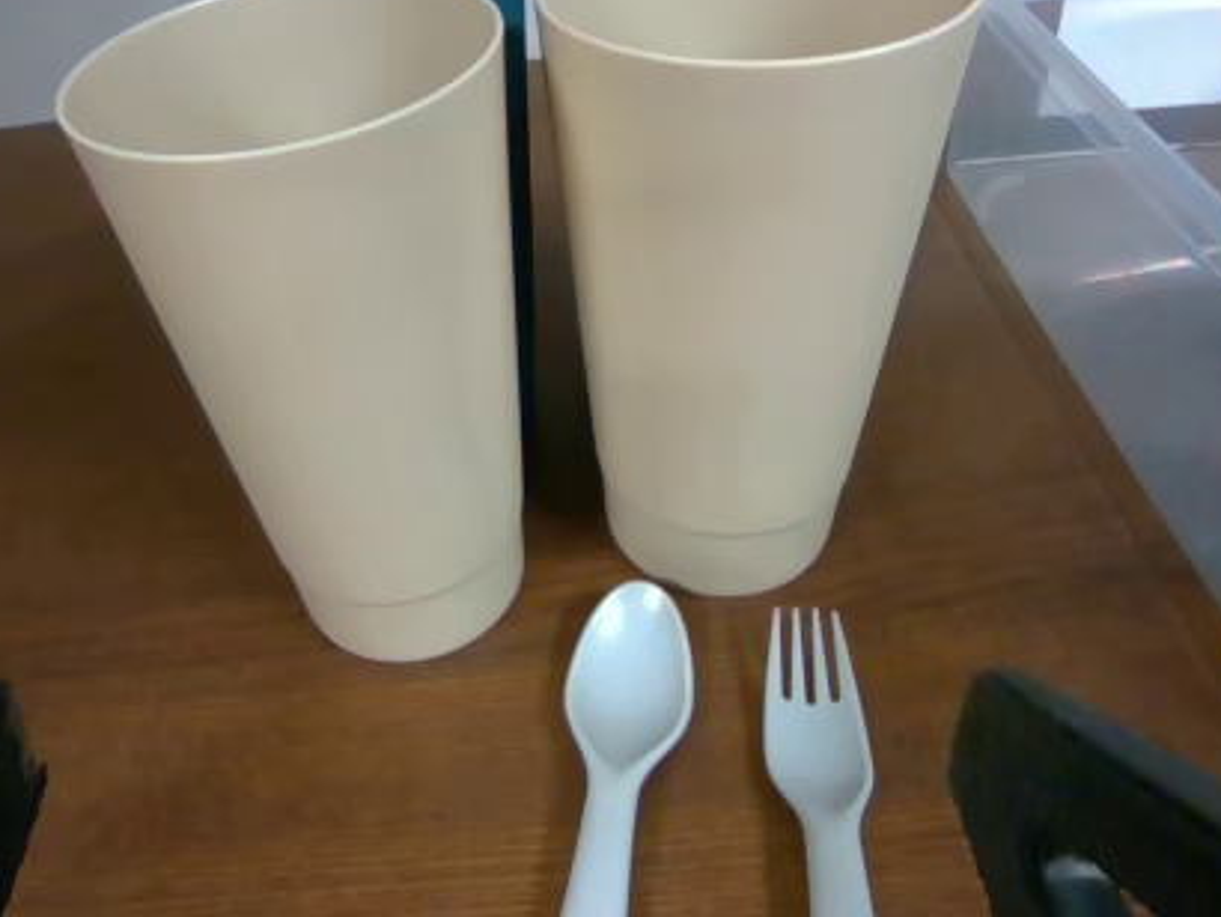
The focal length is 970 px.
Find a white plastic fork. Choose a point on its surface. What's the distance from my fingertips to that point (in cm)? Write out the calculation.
Where the fingertips would meet: pixel (494, 725), depth ≈ 9.5 cm
White plastic fork: pixel (814, 719), depth ≈ 24.6 cm
Ahead = object depth - fingertip depth = 24.6 - 9.5 = 15.1 cm
Right of the fingertips ≈ 8.0 cm
Down from the fingertips ≈ 5.2 cm
Distance = sqrt(ahead^2 + right^2 + down^2) = sqrt(15.1^2 + 8.0^2 + 5.2^2) = 17.9 cm
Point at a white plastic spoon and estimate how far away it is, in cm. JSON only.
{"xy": [629, 677], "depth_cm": 25.7}
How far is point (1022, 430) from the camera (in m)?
0.322
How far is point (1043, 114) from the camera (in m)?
0.281
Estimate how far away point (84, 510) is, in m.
0.339
